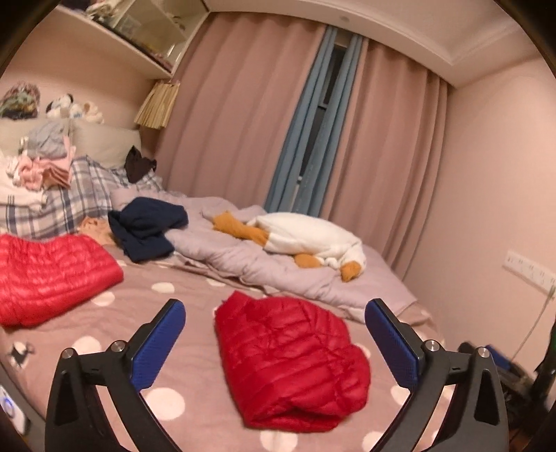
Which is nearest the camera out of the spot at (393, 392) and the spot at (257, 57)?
I'd say the spot at (393, 392).
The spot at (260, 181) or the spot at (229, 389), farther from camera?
I'd go with the spot at (260, 181).
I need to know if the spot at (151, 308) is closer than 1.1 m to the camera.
yes
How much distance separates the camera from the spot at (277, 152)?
Around 1.46 m.
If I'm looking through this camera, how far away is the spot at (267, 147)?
Estimated at 1.47 m.
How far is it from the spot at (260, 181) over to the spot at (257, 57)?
Close to 1.08 m.
